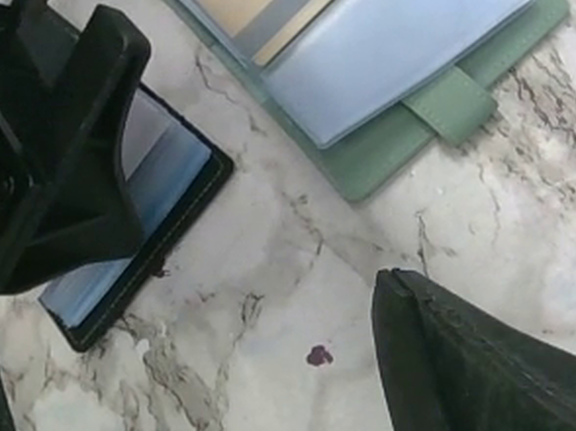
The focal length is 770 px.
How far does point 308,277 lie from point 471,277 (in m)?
0.059

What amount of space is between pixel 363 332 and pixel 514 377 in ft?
0.625

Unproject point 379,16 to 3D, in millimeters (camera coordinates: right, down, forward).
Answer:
(34, -76, 298)

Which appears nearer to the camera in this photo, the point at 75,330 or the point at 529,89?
the point at 529,89

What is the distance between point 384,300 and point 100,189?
13.8cm

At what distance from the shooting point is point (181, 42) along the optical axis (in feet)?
1.130

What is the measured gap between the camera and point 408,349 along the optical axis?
13.8 cm

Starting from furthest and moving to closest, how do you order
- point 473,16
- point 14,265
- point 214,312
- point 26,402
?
1. point 26,402
2. point 214,312
3. point 473,16
4. point 14,265

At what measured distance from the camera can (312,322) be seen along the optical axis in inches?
11.51

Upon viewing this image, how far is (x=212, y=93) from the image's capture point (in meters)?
0.332

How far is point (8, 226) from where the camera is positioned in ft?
0.734

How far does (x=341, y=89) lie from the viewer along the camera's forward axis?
290 millimetres

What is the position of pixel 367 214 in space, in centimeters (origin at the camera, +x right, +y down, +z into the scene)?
(2.9, -0.1, 29.4)

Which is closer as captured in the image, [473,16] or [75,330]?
[473,16]

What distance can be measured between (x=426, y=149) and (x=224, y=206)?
0.274 feet

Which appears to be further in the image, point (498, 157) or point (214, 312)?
point (214, 312)

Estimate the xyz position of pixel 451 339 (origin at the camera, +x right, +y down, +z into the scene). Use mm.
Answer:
(23, 18, 116)

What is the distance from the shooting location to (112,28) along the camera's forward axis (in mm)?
210

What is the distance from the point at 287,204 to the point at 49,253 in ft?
0.312

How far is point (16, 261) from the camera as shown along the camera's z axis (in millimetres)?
235

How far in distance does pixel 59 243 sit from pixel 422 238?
0.130 metres

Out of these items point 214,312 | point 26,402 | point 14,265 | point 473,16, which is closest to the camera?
point 14,265

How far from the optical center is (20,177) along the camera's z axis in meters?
0.220
